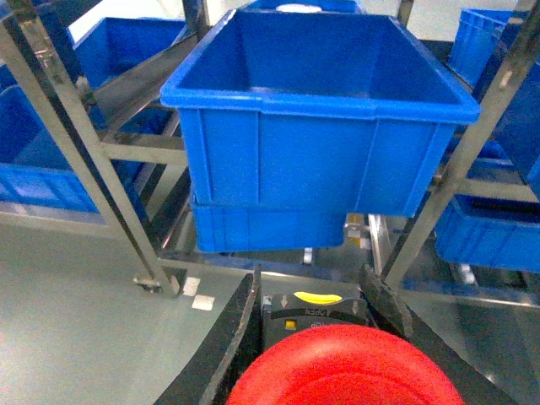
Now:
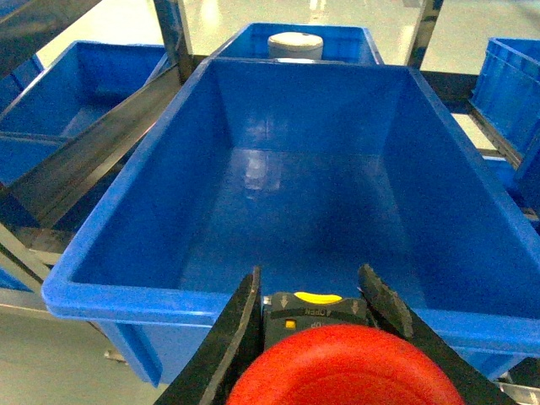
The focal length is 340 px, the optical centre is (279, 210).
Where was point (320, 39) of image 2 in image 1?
[319, 8]
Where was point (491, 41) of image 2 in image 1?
[463, 11]
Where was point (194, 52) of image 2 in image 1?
[210, 24]
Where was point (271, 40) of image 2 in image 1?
[278, 9]
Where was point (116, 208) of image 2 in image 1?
[190, 67]
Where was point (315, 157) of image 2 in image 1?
[316, 92]
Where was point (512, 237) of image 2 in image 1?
[443, 83]
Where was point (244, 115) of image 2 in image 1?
[259, 57]
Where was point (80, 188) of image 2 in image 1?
[130, 112]
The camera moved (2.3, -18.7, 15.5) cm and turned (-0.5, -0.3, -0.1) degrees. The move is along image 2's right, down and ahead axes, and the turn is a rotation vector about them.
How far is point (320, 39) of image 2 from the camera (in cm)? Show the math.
Same point in image 1: (319, 8)
Lens distortion: small
With the camera's turn undone = (319, 8) rotated by (0.5, 0.3, 0.1) degrees = (321, 4)
Parallax in y = 4 − 39 = -35 px
Pixels from centre = 4 − 210 = -206 px
Depth = (focal length × move down − pixels from centre × move ahead) ÷ parallax = (340 × (-18.7) − (-206) × 15.5) ÷ (-35) = (-6358 − (-3193)) ÷ (-35) = -3165 ÷ (-35) = 90.4 cm
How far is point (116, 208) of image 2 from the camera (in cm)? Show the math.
Same point in image 1: (190, 67)
Lens distortion: small
With the camera's turn undone = (190, 67) rotated by (0.5, 0.3, 0.1) degrees = (192, 64)
Parallax in y = 64 − 208 = -144 px
Pixels from centre = 64 − 210 = -146 px
Depth = (focal length × move down − pixels from centre × move ahead) ÷ parallax = (340 × (-18.7) − (-146) × 15.5) ÷ (-144) = (-6358 − (-2263)) ÷ (-144) = -4095 ÷ (-144) = 28.4 cm
